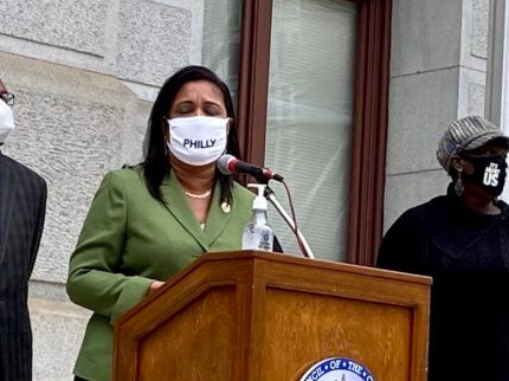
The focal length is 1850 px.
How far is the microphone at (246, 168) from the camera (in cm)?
504.3
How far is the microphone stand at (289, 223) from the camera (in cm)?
490.2
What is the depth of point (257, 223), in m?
5.00
